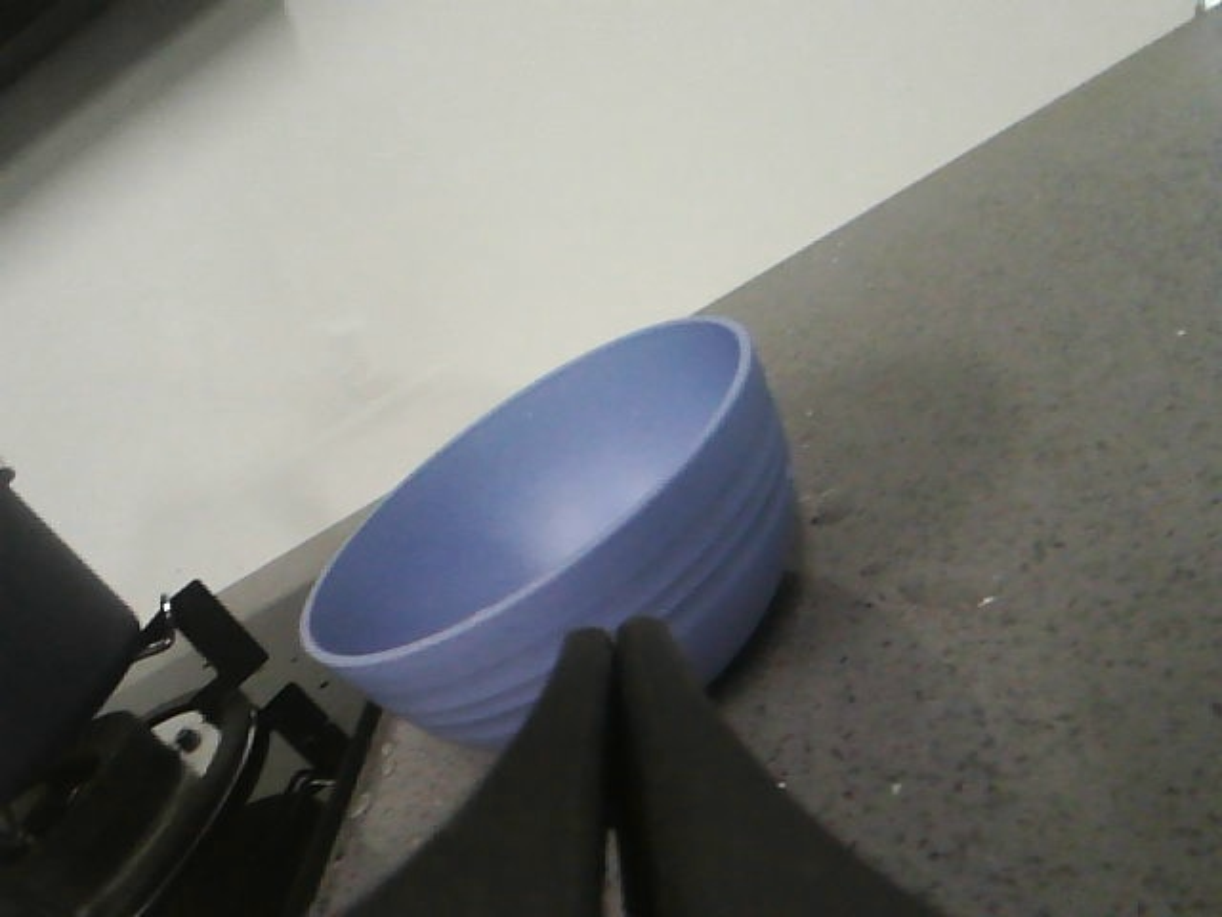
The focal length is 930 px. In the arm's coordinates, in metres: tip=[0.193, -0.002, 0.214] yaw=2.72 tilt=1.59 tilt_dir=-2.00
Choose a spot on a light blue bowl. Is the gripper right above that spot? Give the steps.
Light blue bowl: pixel (592, 505)
Going straight down, the gripper lands: below the picture
Gap right in the picture ≈ -0.042 m
Gap up in the picture ≈ 0.206 m
Picture right, in the arm's axes = (cos(yaw), sin(yaw)) = (cos(2.72), sin(2.72)) = (-0.912, 0.409)
Picture up, in the arm's axes = (-sin(yaw), cos(yaw)) = (-0.409, -0.912)
Move = gap right × picture right + gap up × picture up = -0.042 × (-0.912, 0.409) + 0.206 × (-0.409, -0.912) = (-0.046, -0.205) m
Goal = tip + move = (0.193, -0.002) + (-0.046, -0.205) = (0.147, -0.207) m
Distance to move = √((-0.046)² + (-0.205)²) = 0.210 m
Lined up (within 0.02 m)? 0.210 ≥ 0.02, so no
